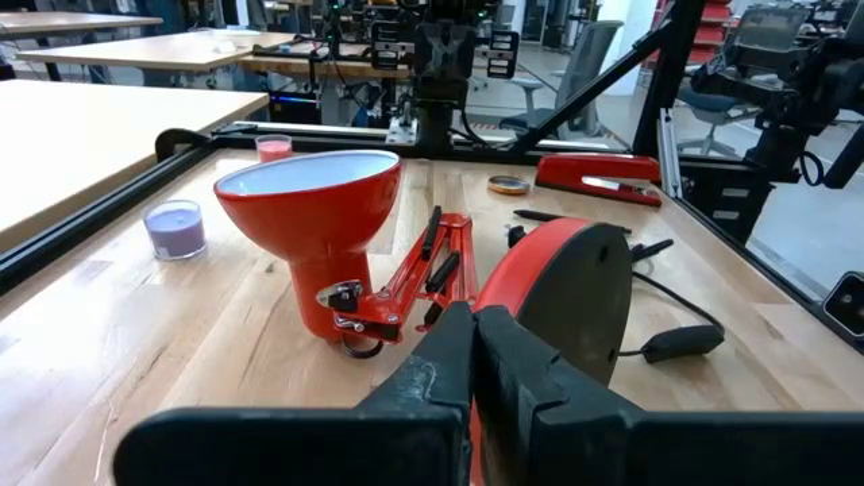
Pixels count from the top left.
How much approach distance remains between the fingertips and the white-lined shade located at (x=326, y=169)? Approx. 193 mm.
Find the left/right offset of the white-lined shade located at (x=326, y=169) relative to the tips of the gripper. 83 mm left.
